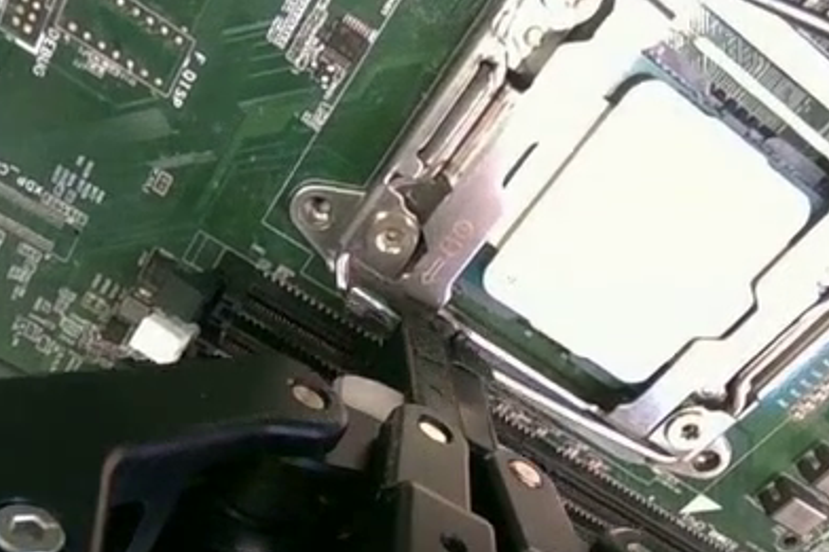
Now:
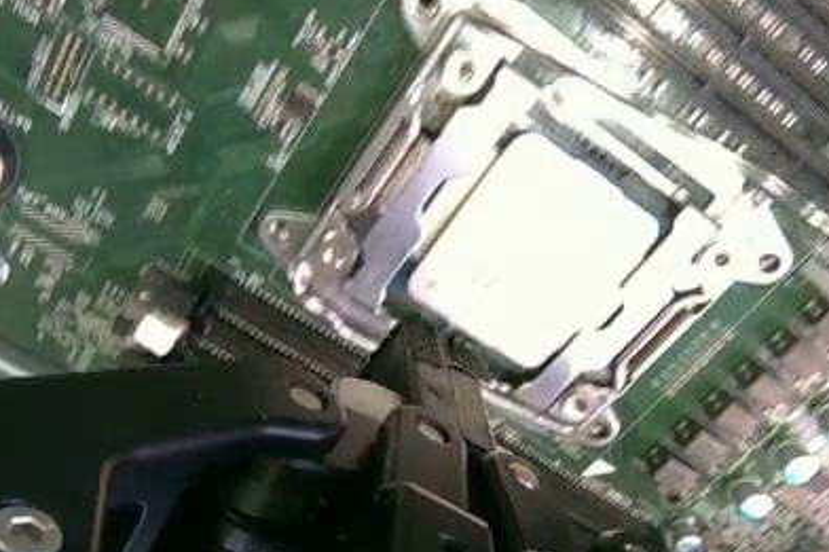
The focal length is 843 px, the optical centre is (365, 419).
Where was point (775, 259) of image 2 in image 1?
out of view
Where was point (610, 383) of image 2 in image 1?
[727, 404]
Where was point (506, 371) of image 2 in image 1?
[598, 387]
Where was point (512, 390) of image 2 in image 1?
[605, 411]
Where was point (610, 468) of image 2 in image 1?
[715, 505]
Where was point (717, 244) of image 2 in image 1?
out of view
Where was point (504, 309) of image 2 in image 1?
[603, 311]
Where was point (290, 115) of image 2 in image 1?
[335, 55]
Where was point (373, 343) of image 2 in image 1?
hidden
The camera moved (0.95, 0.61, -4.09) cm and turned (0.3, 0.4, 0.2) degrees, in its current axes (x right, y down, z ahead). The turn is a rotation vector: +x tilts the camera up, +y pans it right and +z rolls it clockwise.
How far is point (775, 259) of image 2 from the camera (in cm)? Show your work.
Match in image 1: out of view, so can't triangulate
Estimated depth ≈ 18.6 cm
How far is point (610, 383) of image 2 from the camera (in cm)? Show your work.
Match in image 1: (727, 404)
Lens distortion: small
Without the rotation = (727, 404) rotated by (-0.3, -0.4, -0.2) degrees = (720, 407)
Shift in x = 720 - 610 = 110 px
Pixels from centre = 720 - 365 = 355 px
Depth = (focal length × move right - pixels from centre × move ahead) / shift = (843 × 0.95 - 355 × (-4.09)) / 110 = (800.85 - (-1451.95)) / 110 = 2252.8 / 110 = 20.5 cm
